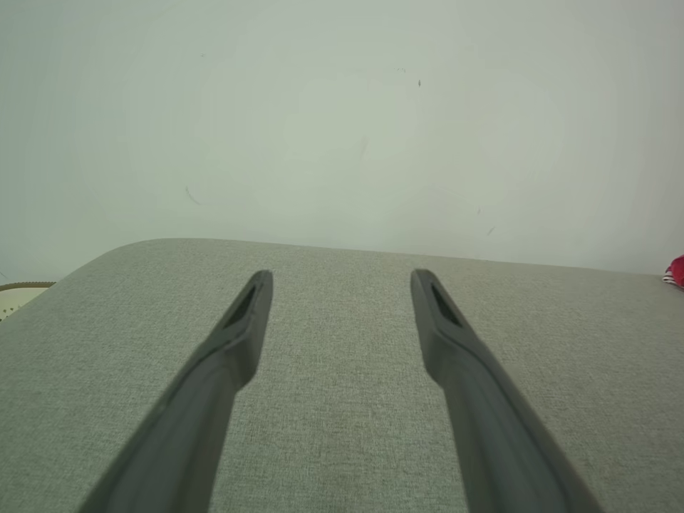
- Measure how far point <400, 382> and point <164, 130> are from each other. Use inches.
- 21.7 inches
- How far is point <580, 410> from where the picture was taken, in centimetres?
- 24.5 centimetres
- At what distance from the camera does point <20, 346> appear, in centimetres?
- 26.4 centimetres
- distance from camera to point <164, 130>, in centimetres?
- 56.7 centimetres
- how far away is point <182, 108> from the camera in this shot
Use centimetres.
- 55.8 centimetres
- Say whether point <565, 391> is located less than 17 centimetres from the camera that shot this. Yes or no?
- no
